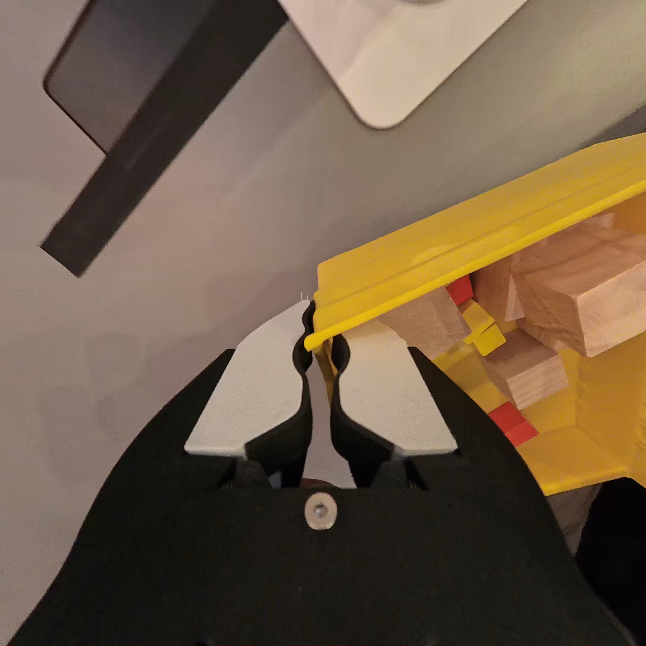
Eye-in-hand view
### How far off is the point at (548, 252) from the point at (329, 84)? In millimeters, please.
They're about 231 mm apart.

### Depth of the point at (375, 423) from the viewer? In millimeters, please.
Roughly 68 mm from the viewpoint.

### What's the range from the camera to the point at (548, 252)? In millimeters, please.
About 135 mm.

### Let me know the depth of the point at (517, 366). In millimeters, please.
About 195 mm from the camera.

### How far back from the lens is the point at (173, 52)? In millimeters, please.
The depth is 236 mm.

### Are the camera and the point at (329, 84) separated by more than 100 mm? Answer yes or no.
yes

